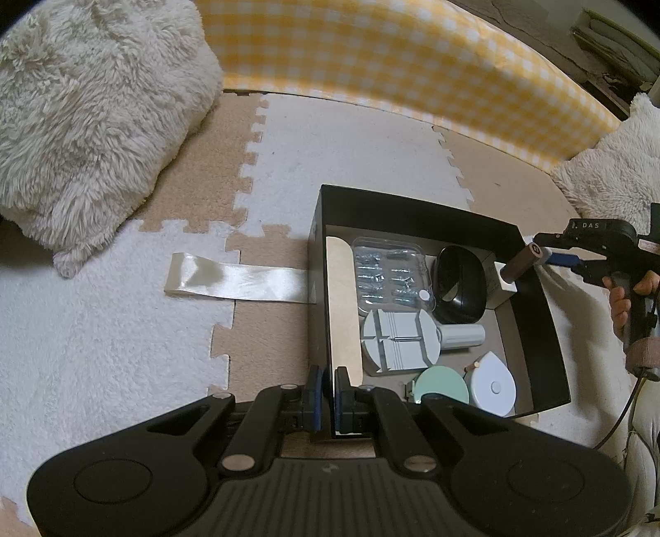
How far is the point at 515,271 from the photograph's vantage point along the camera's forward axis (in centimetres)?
24.1

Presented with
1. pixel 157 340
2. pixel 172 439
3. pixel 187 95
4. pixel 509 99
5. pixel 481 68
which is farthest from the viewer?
pixel 509 99

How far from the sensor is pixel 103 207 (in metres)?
0.202

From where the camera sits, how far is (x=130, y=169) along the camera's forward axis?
207mm

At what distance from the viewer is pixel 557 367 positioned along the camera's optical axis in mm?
199

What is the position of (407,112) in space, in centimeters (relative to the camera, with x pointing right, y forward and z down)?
(13.7, 44.4, -32.1)

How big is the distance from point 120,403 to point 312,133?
1.224ft

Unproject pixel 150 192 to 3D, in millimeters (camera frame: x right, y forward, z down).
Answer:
(-172, 250, -105)

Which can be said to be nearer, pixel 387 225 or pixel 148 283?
pixel 148 283

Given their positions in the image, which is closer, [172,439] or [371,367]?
[172,439]

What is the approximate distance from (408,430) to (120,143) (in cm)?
27.8

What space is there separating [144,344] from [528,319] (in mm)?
325

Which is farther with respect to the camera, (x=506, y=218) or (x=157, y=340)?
(x=506, y=218)

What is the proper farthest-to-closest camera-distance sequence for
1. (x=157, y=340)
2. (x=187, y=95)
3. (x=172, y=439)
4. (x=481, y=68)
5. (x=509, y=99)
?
1. (x=509, y=99)
2. (x=481, y=68)
3. (x=187, y=95)
4. (x=157, y=340)
5. (x=172, y=439)

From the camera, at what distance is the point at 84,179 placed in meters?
0.178

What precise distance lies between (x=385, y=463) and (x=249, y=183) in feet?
0.989

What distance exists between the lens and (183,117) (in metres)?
0.252

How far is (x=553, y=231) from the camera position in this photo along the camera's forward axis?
15.77 inches

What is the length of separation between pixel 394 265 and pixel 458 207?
15.7 cm

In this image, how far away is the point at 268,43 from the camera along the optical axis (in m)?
0.322

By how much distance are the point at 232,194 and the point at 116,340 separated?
0.177 meters

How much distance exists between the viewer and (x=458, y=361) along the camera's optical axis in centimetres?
25.0

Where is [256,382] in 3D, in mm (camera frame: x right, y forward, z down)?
(-51, 211, 58)
